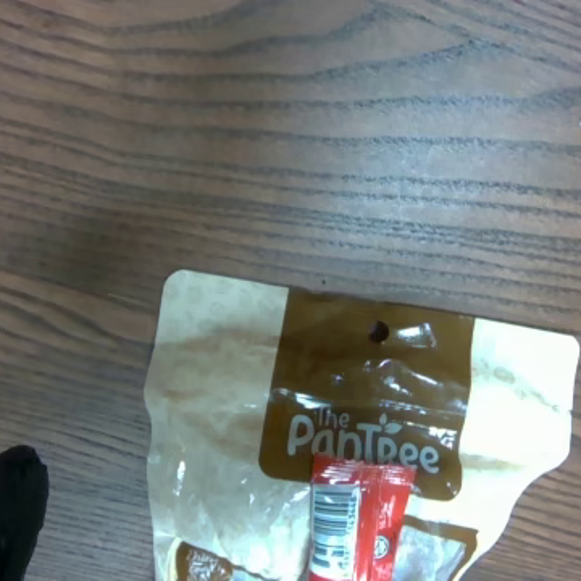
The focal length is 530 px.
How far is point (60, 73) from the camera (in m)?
0.172
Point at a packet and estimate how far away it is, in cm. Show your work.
Pixel: (299, 373)
Edges: (150, 421), (530, 481)
Size in the image = √((530 − 150)² + (481 − 421)²) = 385 px
Actual size ≈ 14.1 cm
Depth = focal length × actual size ÷ size in the image = 530 × 14.1 ÷ 385 = 19.4 cm
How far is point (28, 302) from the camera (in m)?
0.187
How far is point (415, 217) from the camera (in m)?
0.189
